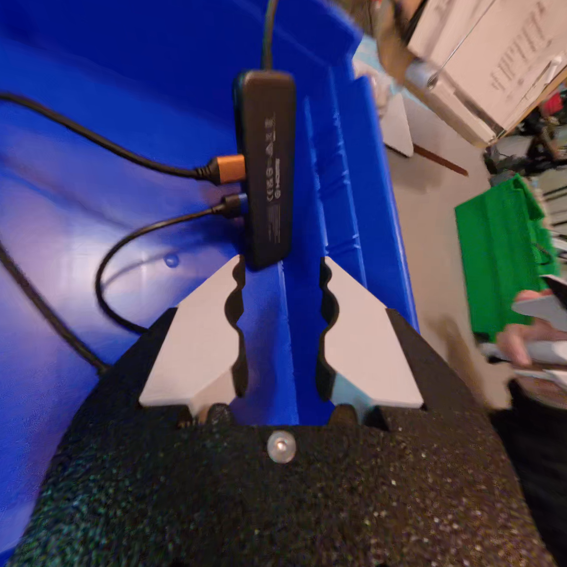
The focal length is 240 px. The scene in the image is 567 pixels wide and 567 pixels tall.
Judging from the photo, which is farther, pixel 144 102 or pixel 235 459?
pixel 144 102

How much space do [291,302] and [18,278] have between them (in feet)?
0.536

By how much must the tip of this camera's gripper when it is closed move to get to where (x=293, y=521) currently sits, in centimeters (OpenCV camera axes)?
(0.2, 5.5, -11.2)

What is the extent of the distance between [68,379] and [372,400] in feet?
0.487

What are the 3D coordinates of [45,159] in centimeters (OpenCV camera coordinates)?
(-13.5, -7.0, 13.5)

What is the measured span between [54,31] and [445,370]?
0.845 feet

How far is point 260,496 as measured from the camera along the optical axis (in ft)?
0.142

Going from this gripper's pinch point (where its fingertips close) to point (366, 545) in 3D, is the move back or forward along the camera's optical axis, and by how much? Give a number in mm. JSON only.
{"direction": "back", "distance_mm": 114}

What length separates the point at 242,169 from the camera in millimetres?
141

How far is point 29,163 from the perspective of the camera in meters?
0.130

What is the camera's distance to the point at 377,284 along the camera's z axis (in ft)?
0.482

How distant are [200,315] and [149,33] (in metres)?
0.180

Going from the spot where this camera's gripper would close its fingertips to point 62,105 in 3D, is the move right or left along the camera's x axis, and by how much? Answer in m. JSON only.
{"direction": "left", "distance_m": 0.134}

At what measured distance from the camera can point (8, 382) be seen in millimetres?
111

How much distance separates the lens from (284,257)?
0.204m

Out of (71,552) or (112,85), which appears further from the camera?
(112,85)

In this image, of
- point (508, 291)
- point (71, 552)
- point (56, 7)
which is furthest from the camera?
point (508, 291)

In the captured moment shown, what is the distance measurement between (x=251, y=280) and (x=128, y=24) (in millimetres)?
172

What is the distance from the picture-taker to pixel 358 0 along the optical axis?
6.153ft

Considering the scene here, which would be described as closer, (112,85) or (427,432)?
(427,432)

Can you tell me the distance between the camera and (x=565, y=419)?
0.323 m

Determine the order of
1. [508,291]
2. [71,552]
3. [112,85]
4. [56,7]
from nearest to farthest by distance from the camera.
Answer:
[71,552]
[56,7]
[112,85]
[508,291]

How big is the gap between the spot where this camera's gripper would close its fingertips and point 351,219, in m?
0.055

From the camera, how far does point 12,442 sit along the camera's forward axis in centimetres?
10.8

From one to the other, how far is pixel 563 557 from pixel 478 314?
33.6 centimetres

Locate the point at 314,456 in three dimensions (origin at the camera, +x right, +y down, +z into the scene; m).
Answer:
(0.006, 0.035, 0.049)

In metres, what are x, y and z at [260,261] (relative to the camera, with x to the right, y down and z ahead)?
(-0.018, -0.017, 0.185)
